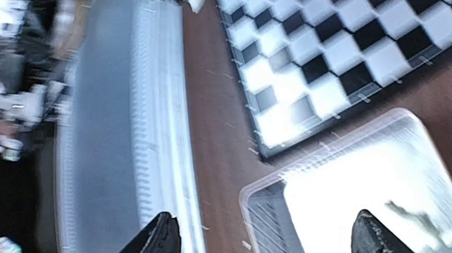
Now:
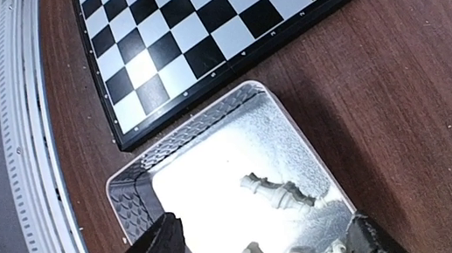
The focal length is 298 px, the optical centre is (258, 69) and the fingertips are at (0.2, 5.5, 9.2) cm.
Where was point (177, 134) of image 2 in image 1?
[320, 153]
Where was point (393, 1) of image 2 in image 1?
out of view
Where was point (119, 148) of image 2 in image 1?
[258, 159]
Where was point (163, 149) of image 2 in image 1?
[304, 165]
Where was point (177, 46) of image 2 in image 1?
[325, 64]
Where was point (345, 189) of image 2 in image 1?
out of view
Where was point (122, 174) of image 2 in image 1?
[260, 185]
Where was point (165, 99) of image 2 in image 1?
[310, 115]
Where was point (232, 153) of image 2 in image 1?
[373, 178]
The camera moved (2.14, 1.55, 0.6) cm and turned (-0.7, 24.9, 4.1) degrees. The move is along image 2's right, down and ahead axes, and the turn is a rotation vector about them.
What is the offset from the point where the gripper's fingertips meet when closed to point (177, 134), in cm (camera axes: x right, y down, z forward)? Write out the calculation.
Same point in image 1: (320, 153)
Lens distortion: too large to triangulate
Depth by eye ≈ 23.2 cm
Right of the camera ≈ -6.7 cm
Down from the camera ≈ 5.3 cm
Offset = (right, down, depth) − fingertips = (-6.7, 5.3, 23.2) − (0.2, 5.5, 9.2) = (-6.9, -0.2, 14.0) cm
Would the fingertips close on that exact spot? no
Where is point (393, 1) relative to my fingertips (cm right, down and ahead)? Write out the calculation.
Same point in image 1: out of view, so can't triangulate
Depth by eye ≈ 26.0 cm
Right of the camera ≈ 12.9 cm
Down from the camera ≈ -6.5 cm
Offset = (right, down, depth) − fingertips = (12.9, -6.5, 26.0) − (0.2, 5.5, 9.2) = (12.7, -12.0, 16.8) cm
Would the fingertips close on that exact spot? no
